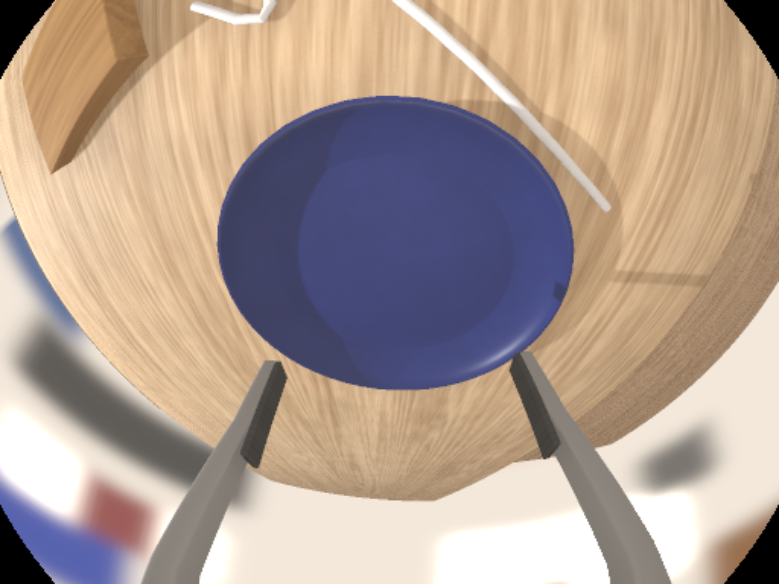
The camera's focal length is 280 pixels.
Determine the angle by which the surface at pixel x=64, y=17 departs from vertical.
90 degrees
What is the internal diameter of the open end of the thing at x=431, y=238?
19.2 cm
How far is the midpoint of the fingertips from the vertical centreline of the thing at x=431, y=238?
1.8 cm
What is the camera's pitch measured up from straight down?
42 degrees
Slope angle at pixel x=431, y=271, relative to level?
0 degrees
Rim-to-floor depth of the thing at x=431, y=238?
2.1 cm
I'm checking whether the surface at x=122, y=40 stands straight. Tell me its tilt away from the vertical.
0 degrees
